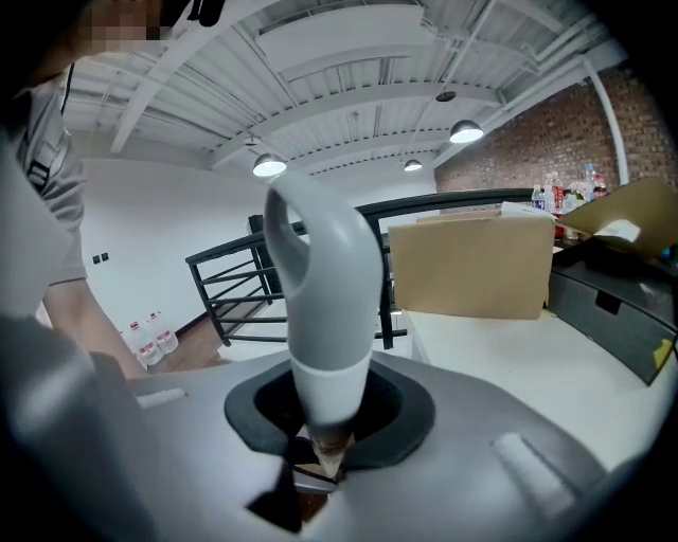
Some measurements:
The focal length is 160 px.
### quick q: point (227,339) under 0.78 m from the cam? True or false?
false

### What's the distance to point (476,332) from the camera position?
Close to 0.16 m.

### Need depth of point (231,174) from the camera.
2.98 m.

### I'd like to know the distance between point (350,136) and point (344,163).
Roughly 1.86 m in a straight line.

